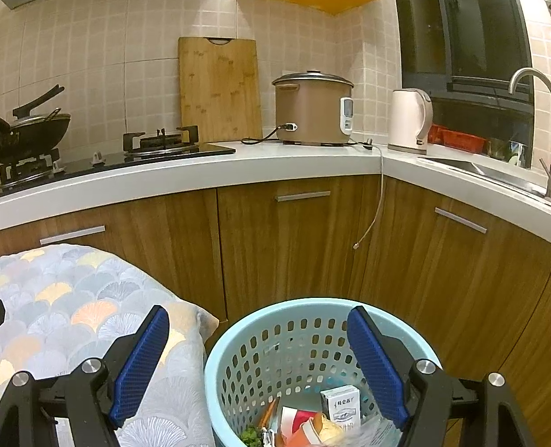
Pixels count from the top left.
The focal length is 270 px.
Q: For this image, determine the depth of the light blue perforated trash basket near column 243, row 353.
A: 323 millimeters.
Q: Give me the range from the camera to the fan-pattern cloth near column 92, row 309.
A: 251 millimeters.
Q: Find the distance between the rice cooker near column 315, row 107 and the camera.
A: 778 millimeters.
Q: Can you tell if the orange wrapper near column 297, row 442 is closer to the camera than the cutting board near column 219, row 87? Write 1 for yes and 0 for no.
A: 1
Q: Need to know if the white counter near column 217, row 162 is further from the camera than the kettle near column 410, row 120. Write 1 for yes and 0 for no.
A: 0
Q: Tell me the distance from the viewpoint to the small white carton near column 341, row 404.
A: 340 millimeters.
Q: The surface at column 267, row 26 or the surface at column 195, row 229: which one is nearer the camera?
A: The surface at column 195, row 229.
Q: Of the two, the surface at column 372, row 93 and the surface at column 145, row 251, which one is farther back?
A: The surface at column 372, row 93.
